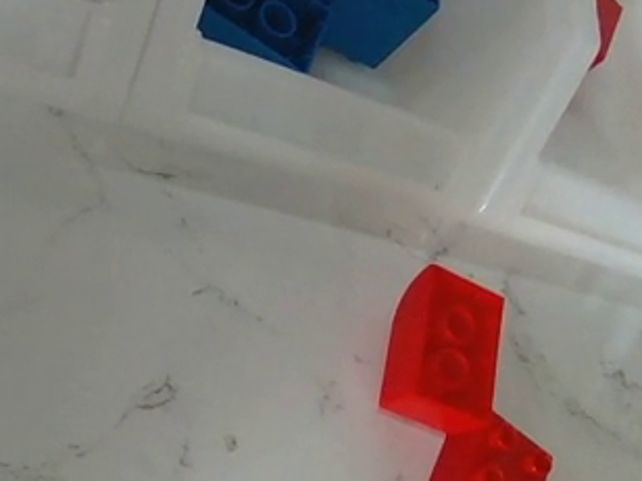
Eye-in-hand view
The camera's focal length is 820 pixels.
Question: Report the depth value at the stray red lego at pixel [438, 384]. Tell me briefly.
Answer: Looks like 261mm.

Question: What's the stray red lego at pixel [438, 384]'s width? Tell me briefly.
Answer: Looks like 36mm.

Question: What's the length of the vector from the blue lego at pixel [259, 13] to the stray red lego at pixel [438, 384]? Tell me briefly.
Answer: ~132mm

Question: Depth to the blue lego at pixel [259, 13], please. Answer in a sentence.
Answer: It's about 261mm away.

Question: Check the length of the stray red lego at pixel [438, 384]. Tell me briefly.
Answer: 51mm.

